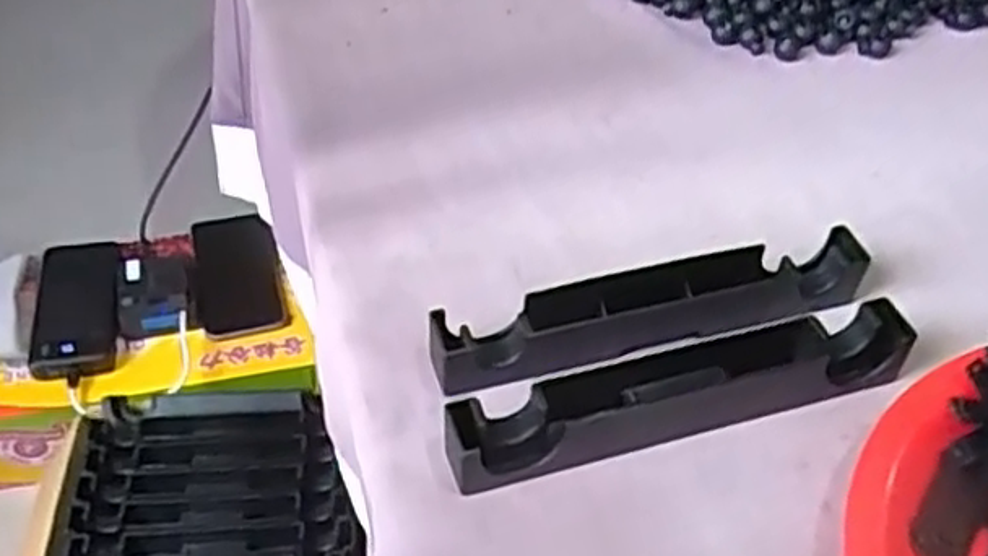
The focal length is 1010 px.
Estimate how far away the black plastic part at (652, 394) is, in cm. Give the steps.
Endpoints: (447, 453), (916, 335)
True size ≈ 19.7 cm
Size in the image = √((916 - 447)² + (453 - 335)²) = 484 px
Depth = focal length · true size / size in the image = 1010 · 19.7 / 484 = 41.1 cm
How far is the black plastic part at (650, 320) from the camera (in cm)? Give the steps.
Endpoints: (431, 356), (868, 264)
True size ≈ 19.4 cm
Size in the image = √((868 - 431)² + (356 - 264)²) = 447 px
Depth = focal length · true size / size in the image = 1010 · 19.4 / 447 = 43.8 cm
